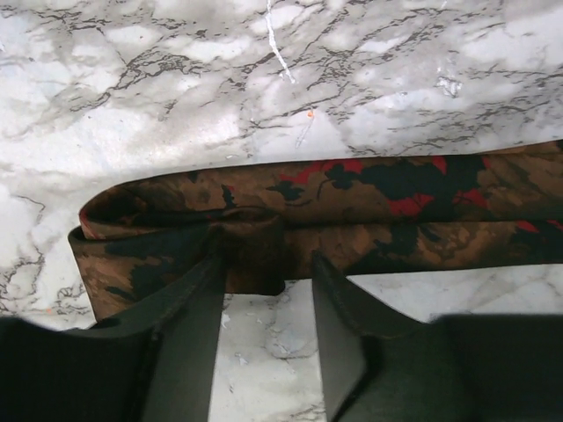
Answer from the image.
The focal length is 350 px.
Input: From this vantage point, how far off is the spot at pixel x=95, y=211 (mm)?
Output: It's roughly 146 millimeters from the lens.
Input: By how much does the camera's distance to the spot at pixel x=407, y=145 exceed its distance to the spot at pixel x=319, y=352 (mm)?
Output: Roughly 42 millimeters.
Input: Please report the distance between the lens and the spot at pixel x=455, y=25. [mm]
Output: Somewhere near 154 millimeters.
